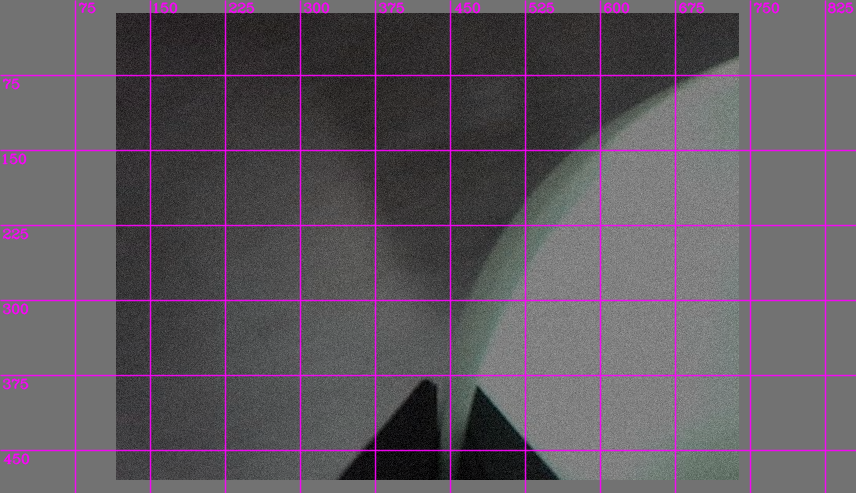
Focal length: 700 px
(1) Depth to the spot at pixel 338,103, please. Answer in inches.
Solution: 7.3 inches
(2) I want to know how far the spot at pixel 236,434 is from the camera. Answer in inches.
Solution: 7.8 inches
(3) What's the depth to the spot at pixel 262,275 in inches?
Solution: 7.5 inches
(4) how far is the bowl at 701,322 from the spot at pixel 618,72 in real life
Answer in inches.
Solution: 2.9 inches
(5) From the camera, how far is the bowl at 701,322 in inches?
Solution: 6.7 inches
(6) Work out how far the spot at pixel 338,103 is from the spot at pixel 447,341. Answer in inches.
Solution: 2.9 inches
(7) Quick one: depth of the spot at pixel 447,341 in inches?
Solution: 8.0 inches
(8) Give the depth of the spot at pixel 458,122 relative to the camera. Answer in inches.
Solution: 7.6 inches
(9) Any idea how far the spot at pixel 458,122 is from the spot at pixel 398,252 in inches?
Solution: 1.6 inches
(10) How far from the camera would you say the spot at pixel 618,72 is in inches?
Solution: 7.8 inches
